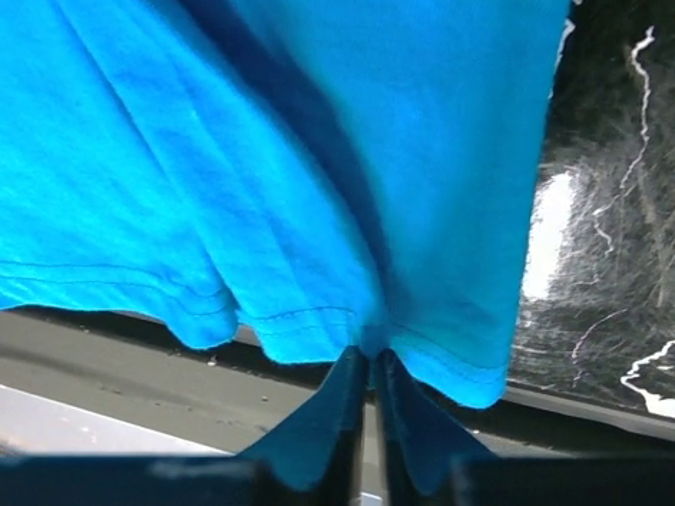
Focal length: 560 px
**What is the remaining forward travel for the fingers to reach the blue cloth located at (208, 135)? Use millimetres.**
around 11 millimetres

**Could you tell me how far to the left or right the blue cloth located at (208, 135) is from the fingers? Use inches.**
1.2 inches to the left

